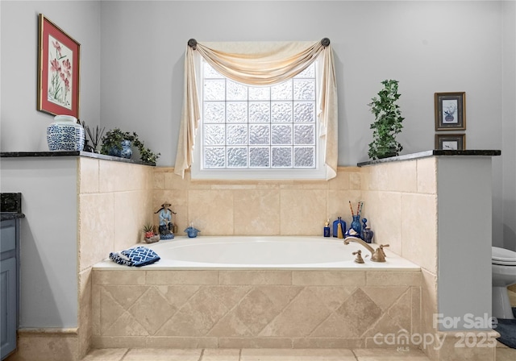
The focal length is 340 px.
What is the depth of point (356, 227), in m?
2.846
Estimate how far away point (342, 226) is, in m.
2.900
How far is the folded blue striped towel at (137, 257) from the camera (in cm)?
200.6
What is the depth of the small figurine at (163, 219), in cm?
290.6
